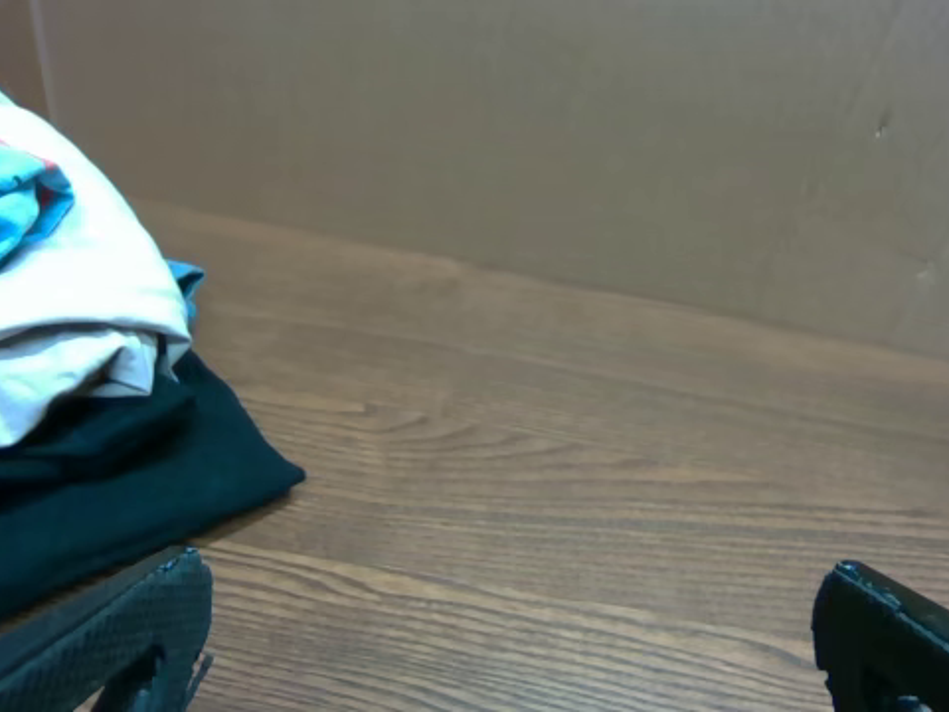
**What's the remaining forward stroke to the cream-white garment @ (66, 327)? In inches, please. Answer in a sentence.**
Projected onto the approach axis, the distance from the fingertips to the cream-white garment @ (66, 327) comes to 6.2 inches.

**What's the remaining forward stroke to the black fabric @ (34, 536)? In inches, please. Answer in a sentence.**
Projected onto the approach axis, the distance from the fingertips to the black fabric @ (34, 536) comes to 4.6 inches.

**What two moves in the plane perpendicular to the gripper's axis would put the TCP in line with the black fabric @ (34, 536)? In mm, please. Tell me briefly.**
The gripper should go 184 millimeters left and 96 millimeters down.

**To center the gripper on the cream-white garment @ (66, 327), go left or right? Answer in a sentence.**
With respect to the fingers, the cream-white garment @ (66, 327) is located on the left.

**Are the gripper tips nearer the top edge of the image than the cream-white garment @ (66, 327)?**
No.

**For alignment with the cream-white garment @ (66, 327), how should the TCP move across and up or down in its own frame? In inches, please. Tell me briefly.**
Move 6.9 inches left and 1.1 inches down.

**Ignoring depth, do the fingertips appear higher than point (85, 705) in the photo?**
Yes.

